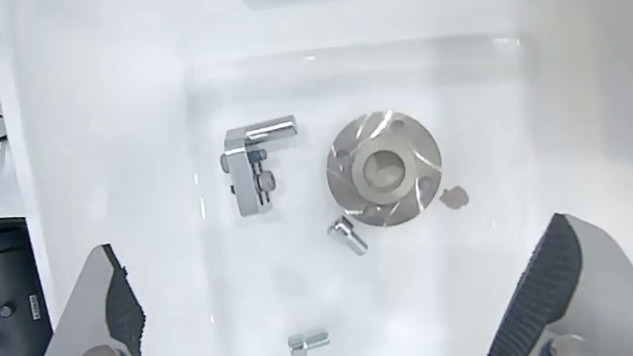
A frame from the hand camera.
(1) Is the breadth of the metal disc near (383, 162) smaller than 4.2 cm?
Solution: no
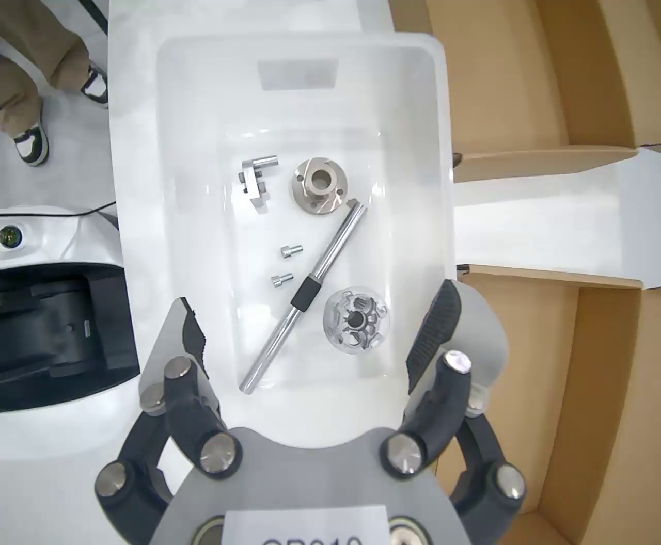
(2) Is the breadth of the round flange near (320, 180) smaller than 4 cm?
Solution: no
